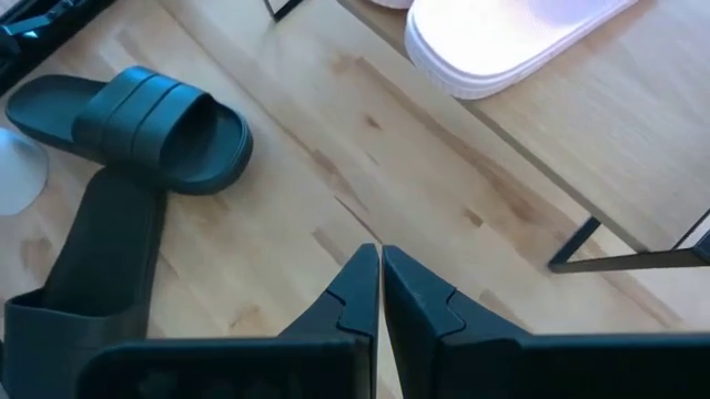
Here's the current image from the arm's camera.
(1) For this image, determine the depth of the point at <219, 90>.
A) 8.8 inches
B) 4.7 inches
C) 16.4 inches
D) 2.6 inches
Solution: C
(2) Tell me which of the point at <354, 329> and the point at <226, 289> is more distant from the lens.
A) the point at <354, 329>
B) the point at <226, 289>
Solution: B
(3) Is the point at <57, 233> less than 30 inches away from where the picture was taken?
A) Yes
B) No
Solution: A
